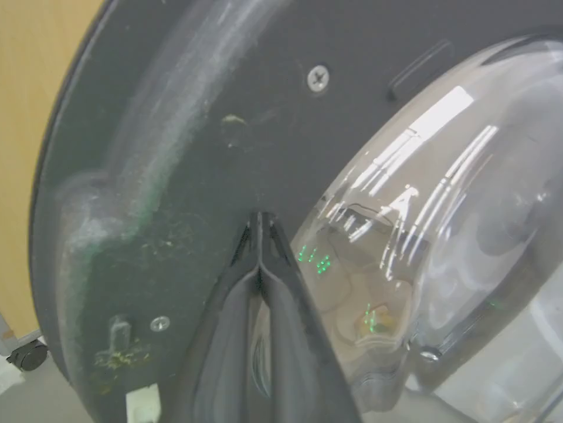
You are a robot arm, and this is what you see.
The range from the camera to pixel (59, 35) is 0.452 m.
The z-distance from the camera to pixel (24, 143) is 0.478 m.
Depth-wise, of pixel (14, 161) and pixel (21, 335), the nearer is pixel (14, 161).
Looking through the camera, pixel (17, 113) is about 0.451 m away.
